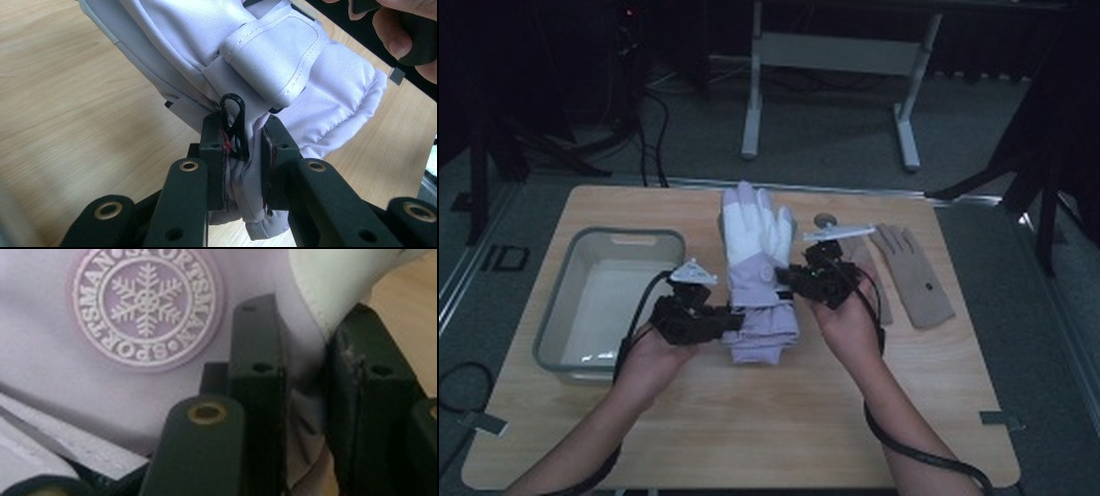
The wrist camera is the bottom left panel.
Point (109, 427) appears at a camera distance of 9.9 cm.
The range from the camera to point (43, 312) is 9.4 cm.
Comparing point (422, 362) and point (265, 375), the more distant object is point (422, 362).
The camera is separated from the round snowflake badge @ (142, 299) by 9.1 cm.
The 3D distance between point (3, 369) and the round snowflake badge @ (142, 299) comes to 3.2 cm.
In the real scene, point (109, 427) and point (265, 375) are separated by 3.8 cm, point to point.
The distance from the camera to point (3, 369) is 9.9 cm.
